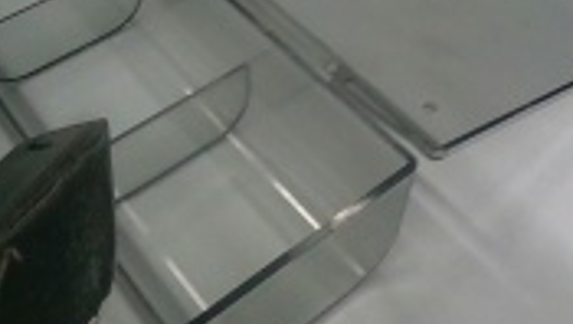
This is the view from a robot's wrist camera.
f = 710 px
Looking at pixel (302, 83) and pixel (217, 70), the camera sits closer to pixel (302, 83).
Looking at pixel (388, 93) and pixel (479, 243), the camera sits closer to pixel (479, 243).
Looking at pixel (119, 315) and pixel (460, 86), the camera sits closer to pixel (119, 315).
